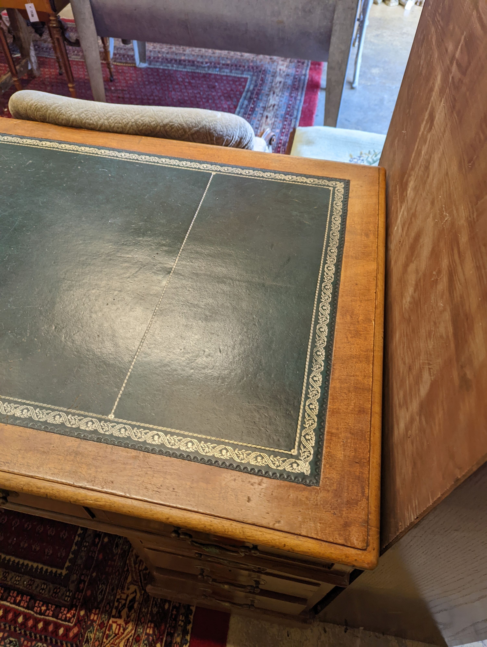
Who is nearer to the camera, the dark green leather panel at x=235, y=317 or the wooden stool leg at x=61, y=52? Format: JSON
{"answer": "dark green leather panel"}

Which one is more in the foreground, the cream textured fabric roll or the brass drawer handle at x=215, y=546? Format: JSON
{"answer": "brass drawer handle"}

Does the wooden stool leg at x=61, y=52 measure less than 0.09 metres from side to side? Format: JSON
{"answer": true}

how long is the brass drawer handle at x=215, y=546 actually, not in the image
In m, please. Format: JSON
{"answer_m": 0.137}

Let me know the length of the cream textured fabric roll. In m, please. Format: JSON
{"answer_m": 0.519}

